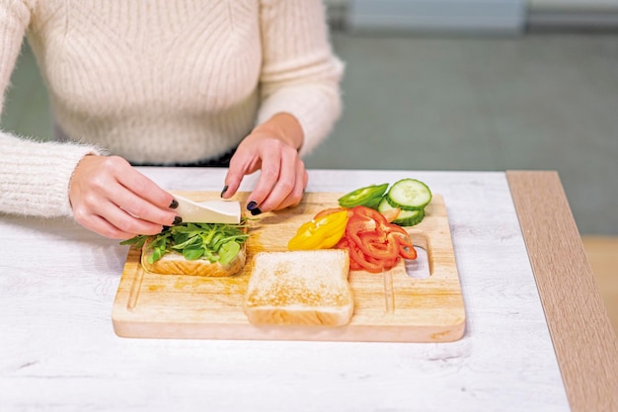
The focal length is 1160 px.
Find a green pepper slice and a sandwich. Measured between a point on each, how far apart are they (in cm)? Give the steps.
Green pepper slice: pixel (363, 197), depth: about 135.4 cm
Sandwich: pixel (193, 249), depth: about 124.2 cm
Difference in the image plane: about 19.5 cm
Depth difference = 135.4 - 124.2 = 11.2 cm
Total distance = sqrt(difference in the image plane^2 + depth difference^2) = sqrt(19.5^2 + 11.2^2) = 22.5 cm
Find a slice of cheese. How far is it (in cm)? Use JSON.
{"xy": [208, 210], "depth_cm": 124.2}
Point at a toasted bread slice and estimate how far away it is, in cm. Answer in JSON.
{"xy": [299, 288], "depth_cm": 120.2}
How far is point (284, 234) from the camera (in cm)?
132.6
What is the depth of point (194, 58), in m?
1.44
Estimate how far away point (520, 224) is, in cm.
138.0
